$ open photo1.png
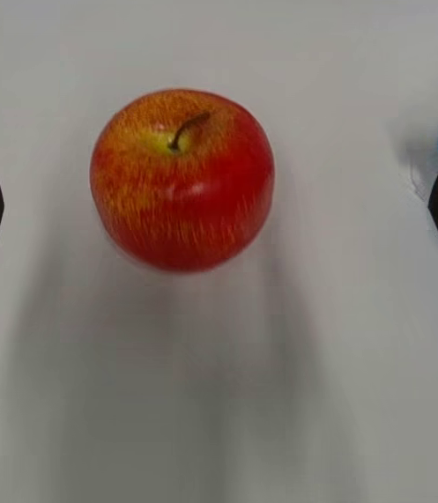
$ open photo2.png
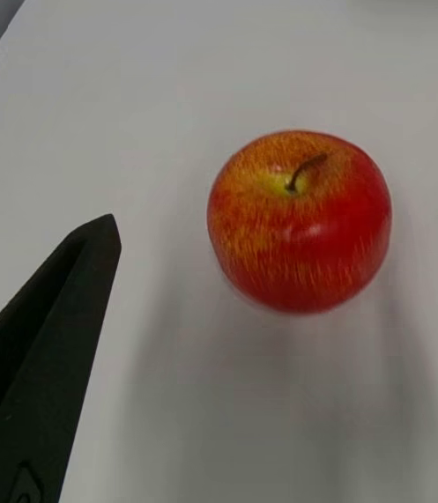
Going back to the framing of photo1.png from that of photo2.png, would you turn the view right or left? right
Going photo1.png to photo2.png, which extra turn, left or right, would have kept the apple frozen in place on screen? right
